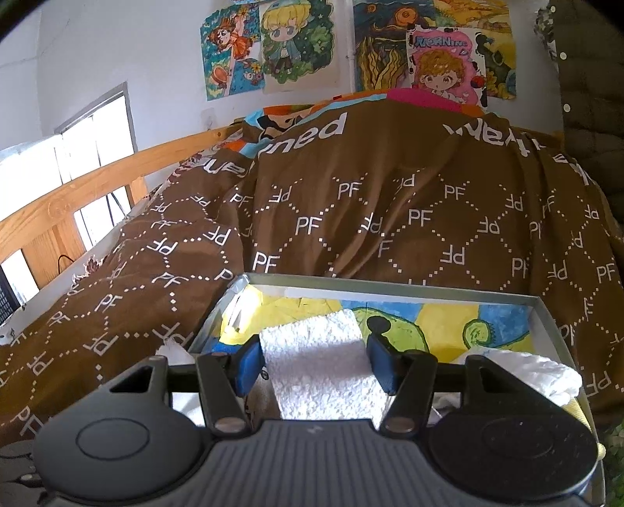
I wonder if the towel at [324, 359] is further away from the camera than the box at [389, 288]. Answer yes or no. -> No.
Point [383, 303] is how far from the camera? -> It's 31.0 centimetres away.
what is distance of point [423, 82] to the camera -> Estimated at 69.9 centimetres.
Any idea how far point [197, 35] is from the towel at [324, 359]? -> About 123.7 centimetres apart.
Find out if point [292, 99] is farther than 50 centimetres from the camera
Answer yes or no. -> Yes.
